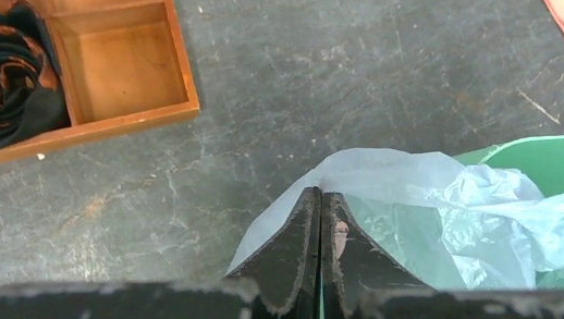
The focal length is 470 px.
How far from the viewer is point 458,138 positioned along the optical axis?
473 millimetres

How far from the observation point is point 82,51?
0.394 m

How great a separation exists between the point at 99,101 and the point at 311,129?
18.1 centimetres

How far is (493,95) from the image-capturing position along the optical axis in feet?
1.599

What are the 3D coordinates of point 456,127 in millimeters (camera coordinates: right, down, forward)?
(182, -33, 473)

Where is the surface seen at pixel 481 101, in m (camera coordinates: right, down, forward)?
(0.214, -0.062, 0.483)

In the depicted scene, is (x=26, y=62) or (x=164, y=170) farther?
(x=164, y=170)

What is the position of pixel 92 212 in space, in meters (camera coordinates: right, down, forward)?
(-0.149, 0.042, 0.390)

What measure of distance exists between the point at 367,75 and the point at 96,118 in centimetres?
24.6

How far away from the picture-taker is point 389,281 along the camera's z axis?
7.8cm

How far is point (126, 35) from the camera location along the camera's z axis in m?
0.403

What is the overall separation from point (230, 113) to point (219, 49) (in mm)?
59

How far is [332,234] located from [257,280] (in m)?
0.027

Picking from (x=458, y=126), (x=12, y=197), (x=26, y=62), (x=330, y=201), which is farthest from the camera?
(x=458, y=126)

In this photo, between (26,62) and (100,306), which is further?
(26,62)

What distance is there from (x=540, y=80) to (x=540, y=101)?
0.026 meters

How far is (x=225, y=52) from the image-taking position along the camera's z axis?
42.4cm

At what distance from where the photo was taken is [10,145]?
13.00 inches

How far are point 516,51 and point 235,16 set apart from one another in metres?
0.313

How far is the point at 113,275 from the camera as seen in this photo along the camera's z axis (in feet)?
1.280

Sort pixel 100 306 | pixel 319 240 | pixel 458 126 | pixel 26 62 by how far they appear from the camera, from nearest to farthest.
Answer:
pixel 100 306 → pixel 319 240 → pixel 26 62 → pixel 458 126

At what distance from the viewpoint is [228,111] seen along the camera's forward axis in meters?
0.421
